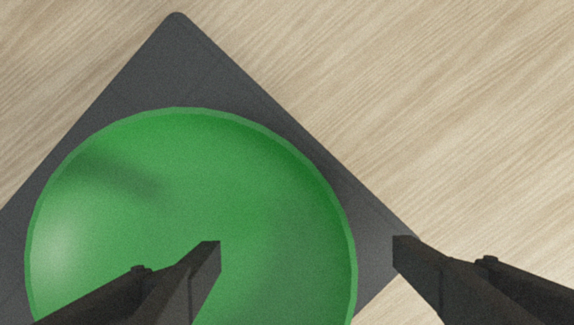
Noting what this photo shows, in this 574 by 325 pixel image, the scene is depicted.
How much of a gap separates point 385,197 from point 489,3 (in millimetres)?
121

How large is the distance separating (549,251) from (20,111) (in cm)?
32.2

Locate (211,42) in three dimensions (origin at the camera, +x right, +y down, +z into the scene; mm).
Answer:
(-43, -68, 167)

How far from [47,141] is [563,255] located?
12.23 inches

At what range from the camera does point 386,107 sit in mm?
166

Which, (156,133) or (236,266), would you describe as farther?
(236,266)

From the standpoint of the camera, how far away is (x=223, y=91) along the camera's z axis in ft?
0.553

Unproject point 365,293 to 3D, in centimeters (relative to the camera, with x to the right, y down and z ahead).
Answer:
(4.7, 7.8, 17.4)

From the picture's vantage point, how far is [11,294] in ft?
0.598

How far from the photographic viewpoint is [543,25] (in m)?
0.160

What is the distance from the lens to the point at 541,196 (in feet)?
0.547

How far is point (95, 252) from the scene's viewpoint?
166 millimetres

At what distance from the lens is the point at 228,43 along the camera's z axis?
0.167 m

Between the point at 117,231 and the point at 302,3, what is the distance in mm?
168

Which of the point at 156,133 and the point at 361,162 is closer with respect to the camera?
the point at 156,133

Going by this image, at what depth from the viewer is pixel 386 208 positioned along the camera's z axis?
170 mm

